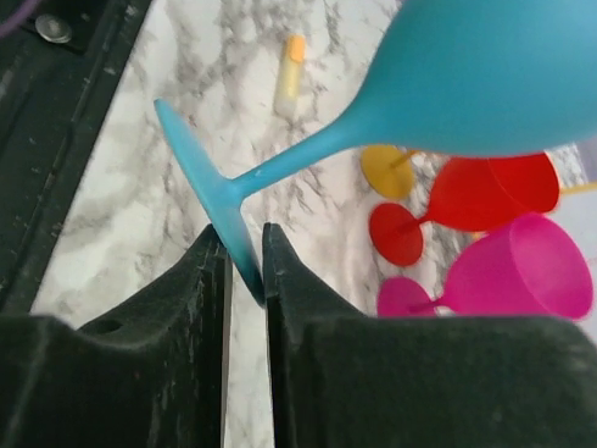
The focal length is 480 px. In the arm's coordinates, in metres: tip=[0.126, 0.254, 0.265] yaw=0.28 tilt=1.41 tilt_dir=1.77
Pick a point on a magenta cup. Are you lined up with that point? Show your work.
Magenta cup: pixel (502, 286)
Going straight down, the gripper lands at: (102, 358)
Offset right in the image ≈ 0.250 m
Offset up in the image ≈ 0.044 m
Image right, in the arm's axes = (cos(yaw), sin(yaw)) = (cos(0.28), sin(0.28)) = (0.961, 0.276)
Image up, in the arm's axes = (-sin(yaw), cos(yaw)) = (-0.276, 0.961)
Move = offset right * image right + offset up * image up = 0.250 * (0.961, 0.276) + 0.044 * (-0.276, 0.961) = (0.228, 0.111) m
Goal = tip + move = (0.126, 0.254) + (0.228, 0.111) = (0.354, 0.365) m
Length of the move = sqrt(0.228^2 + 0.111^2) = 0.254 m
Lined up (within 0.02 m)? 0.254 >= 0.02, so no
